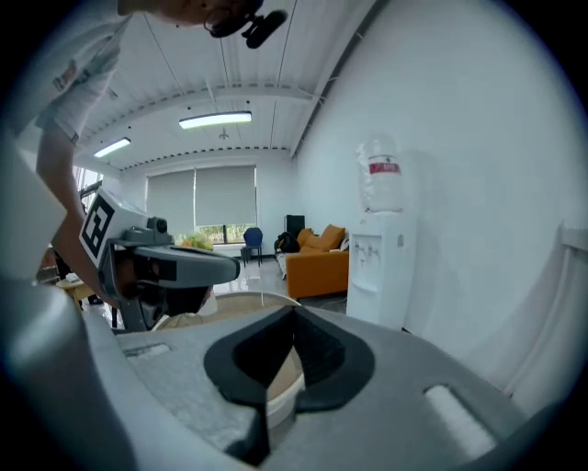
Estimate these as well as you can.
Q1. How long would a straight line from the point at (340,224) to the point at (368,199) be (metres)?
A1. 0.88 m

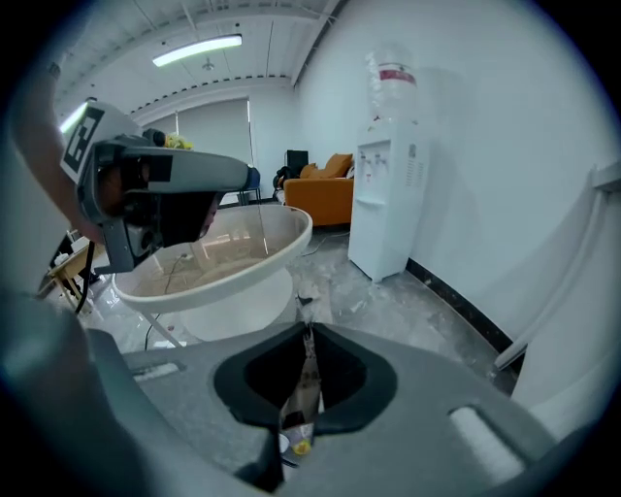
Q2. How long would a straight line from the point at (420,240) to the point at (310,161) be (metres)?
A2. 2.54 m

